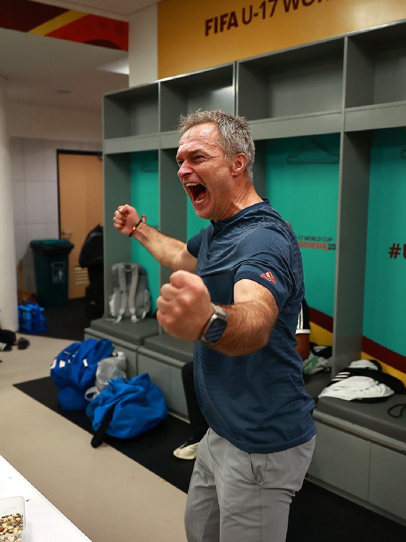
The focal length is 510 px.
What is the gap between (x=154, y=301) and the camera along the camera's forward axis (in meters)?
4.80

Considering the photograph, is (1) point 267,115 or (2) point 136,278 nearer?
(1) point 267,115

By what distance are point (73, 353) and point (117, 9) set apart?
9.59ft

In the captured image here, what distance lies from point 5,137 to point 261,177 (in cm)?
350

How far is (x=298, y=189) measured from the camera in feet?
11.6

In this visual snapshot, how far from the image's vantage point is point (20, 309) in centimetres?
639

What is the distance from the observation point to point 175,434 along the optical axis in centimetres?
355

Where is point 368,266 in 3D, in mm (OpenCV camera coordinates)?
(1018, -26, 3168)

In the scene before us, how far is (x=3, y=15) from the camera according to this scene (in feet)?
13.4

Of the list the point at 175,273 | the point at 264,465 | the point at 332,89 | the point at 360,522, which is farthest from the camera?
the point at 332,89

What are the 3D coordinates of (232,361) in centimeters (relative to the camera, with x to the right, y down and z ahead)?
(9, 26, 149)

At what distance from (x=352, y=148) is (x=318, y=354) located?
1306 millimetres

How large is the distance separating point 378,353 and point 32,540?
2.39m

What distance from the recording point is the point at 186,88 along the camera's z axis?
4.17m

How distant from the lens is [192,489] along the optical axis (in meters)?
1.76

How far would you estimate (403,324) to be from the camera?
3.04 metres

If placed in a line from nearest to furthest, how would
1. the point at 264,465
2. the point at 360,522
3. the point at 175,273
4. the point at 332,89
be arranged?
1. the point at 175,273
2. the point at 264,465
3. the point at 360,522
4. the point at 332,89

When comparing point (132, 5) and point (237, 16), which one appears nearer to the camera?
point (237, 16)

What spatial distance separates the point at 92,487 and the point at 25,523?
1624 millimetres

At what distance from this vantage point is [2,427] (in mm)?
3650

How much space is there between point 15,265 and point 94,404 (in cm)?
311

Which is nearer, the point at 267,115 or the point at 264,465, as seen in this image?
the point at 264,465

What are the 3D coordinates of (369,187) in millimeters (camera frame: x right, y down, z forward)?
(1005, -506, 3111)
